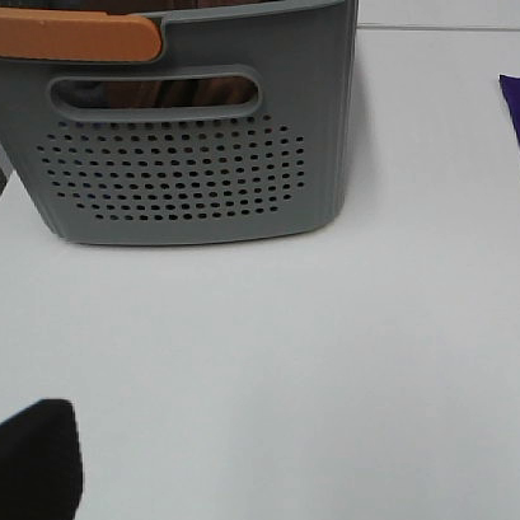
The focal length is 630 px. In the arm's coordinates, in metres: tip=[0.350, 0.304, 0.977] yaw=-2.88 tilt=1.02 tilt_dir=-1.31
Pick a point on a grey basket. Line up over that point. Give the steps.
Grey basket: at (196, 167)
Where the gripper would land: below the image
Error right in the image ≈ -0.083 m
Error up in the image ≈ 0.260 m
Image right, in the arm's axes = (cos(yaw), sin(yaw)) = (cos(-2.88), sin(-2.88)) = (-0.966, -0.259)
Image up, in the arm's axes = (-sin(yaw), cos(yaw)) = (0.259, -0.966)
Move = error right × image right + error up × image up = -0.083 × (-0.966, -0.259) + 0.260 × (0.259, -0.966) = (0.148, -0.230) m
Target = tip + move = (0.350, 0.304) + (0.148, -0.230) = (0.498, 0.074) m
Distance to move = √(0.148² + (-0.230)²) = 0.274 m
Already lined up (within 0.02 m)? 0.274 ≥ 0.02, so no
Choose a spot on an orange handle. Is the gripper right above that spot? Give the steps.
Orange handle: at (43, 31)
Where the gripper would land: below the image
Error right in the image ≈ -0.146 m
Error up in the image ≈ 0.249 m
Image right, in the arm's axes = (cos(yaw), sin(yaw)) = (cos(-2.88), sin(-2.88)) = (-0.966, -0.259)
Image up, in the arm's axes = (-sin(yaw), cos(yaw)) = (0.259, -0.966)
Move = error right × image right + error up × image up = -0.146 × (-0.966, -0.259) + 0.249 × (0.259, -0.966) = (0.206, -0.203) m
Target = tip + move = (0.350, 0.304) + (0.206, -0.203) = (0.556, 0.101) m
Distance to move = √(0.206² + (-0.203)²) = 0.289 m
Lined up (within 0.02 m)? 0.289 ≥ 0.02, so no
